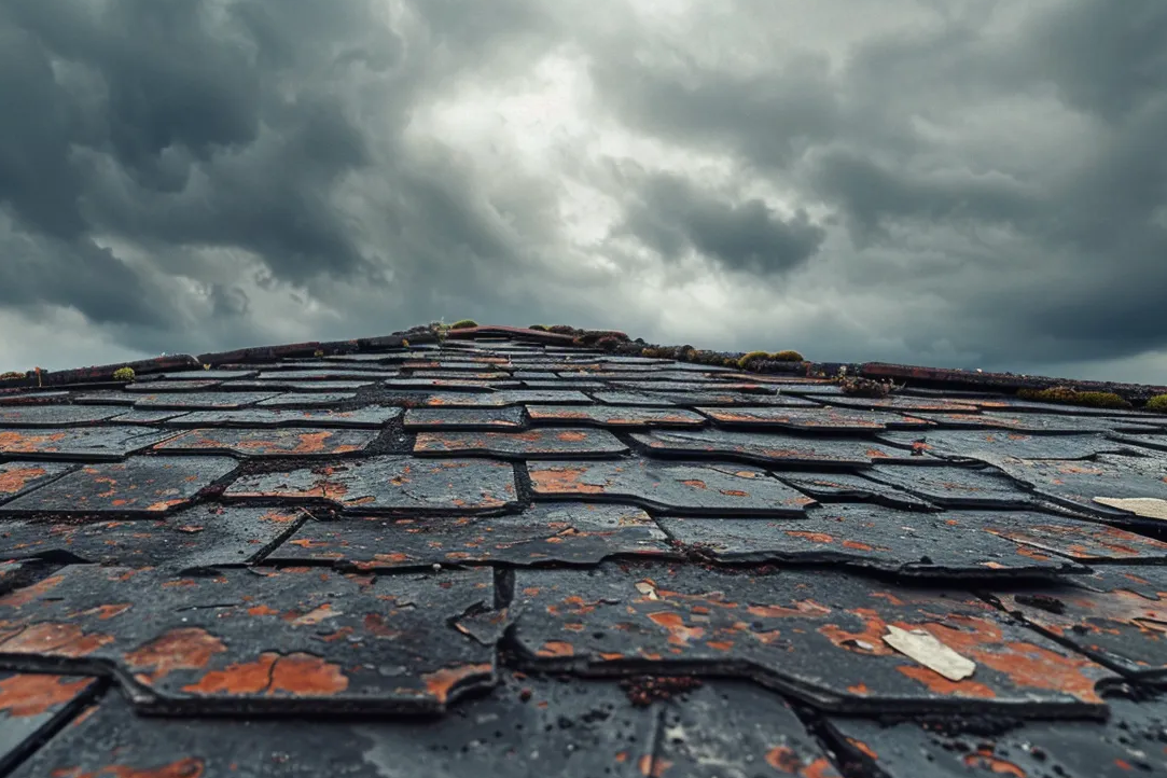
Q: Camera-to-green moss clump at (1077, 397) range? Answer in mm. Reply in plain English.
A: Approximately 966 millimetres.
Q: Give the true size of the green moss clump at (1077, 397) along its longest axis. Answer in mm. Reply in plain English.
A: That's around 162 millimetres.
